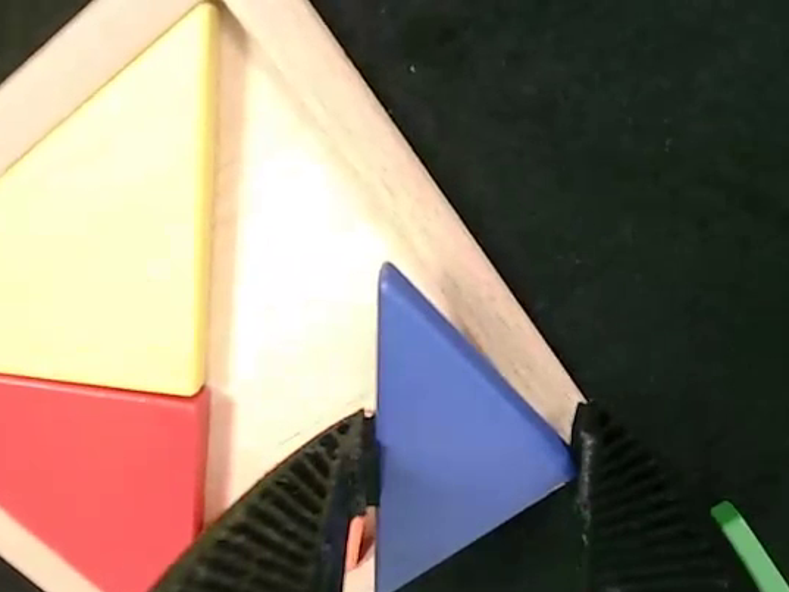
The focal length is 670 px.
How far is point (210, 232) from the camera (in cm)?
12.9
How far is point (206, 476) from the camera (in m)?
0.150
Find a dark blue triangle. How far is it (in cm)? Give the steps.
Location: (453, 439)
Edge pixels: (375, 431), (556, 431)
Size in pixels = 556 - 375 = 181 px
True size ≈ 3.5 cm
Depth = focal length * true size / size in pixels = 670 * 3.5 / 181 = 13.0 cm
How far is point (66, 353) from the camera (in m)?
0.134
